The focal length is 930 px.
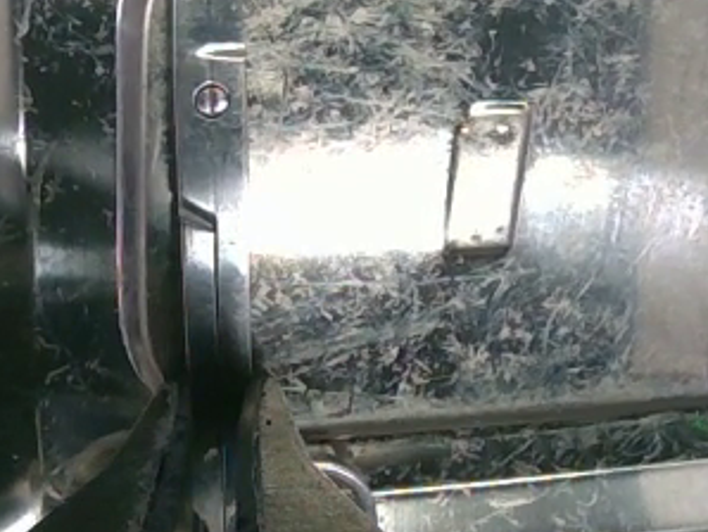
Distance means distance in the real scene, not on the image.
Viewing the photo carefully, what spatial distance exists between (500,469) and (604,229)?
0.05 metres

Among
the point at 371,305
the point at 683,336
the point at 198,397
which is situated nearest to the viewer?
the point at 198,397

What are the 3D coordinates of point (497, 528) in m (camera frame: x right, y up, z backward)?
(0.027, -0.049, -0.178)

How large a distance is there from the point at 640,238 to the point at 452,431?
46 mm

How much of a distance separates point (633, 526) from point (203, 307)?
107mm

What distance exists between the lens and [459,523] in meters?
0.17

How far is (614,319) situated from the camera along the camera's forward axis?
16.5cm

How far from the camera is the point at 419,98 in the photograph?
140mm

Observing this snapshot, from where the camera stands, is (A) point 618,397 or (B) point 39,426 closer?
(B) point 39,426

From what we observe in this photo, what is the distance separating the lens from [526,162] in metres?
0.15

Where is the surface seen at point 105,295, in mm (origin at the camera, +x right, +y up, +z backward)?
(-38, -5, -140)

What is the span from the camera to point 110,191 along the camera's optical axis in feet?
0.44

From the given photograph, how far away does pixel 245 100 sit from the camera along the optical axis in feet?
0.41

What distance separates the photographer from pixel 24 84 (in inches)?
4.88

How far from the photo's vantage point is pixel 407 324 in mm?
154

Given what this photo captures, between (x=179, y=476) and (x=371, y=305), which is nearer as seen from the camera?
(x=179, y=476)

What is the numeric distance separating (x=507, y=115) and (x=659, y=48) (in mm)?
27

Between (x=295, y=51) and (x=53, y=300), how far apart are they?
0.05 m

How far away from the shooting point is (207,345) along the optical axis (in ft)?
0.42

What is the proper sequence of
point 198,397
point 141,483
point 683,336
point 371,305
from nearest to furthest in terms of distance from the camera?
point 141,483
point 198,397
point 371,305
point 683,336

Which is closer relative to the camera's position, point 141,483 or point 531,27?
point 141,483

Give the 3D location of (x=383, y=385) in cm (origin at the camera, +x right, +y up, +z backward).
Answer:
(0.5, -2.0, -15.9)

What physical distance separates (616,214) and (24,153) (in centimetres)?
9.5
